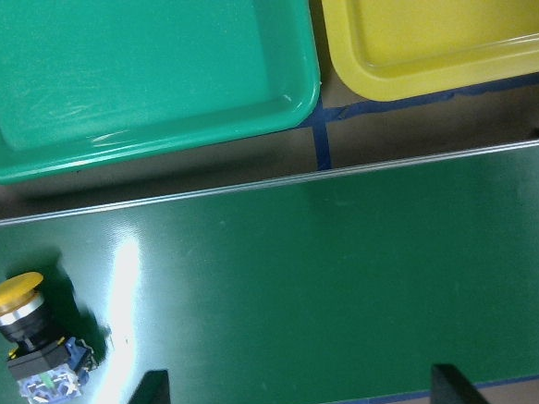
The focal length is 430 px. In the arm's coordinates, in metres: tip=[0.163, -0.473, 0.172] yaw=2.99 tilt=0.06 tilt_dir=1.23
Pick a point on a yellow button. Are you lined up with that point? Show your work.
Yellow button: at (9, 293)
Where the gripper would land: (287, 286)
Error right in the image: about -0.159 m
Error up in the image: about 0.006 m
Image right, in the arm's axes = (cos(yaw), sin(yaw)) = (cos(2.99), sin(2.99)) = (-0.989, 0.151)
Image up, in the arm's axes = (-sin(yaw), cos(yaw)) = (-0.151, -0.989)
Move = error right * image right + error up * image up = -0.159 * (-0.989, 0.151) + 0.006 * (-0.151, -0.989) = (0.156, -0.030) m
Goal = tip + move = (0.163, -0.473) + (0.156, -0.030) = (0.319, -0.503) m
Length of the move = sqrt(0.156^2 + (-0.030)^2) = 0.159 m
Lined up (within 0.02 m)? 0.159 >= 0.02, so no
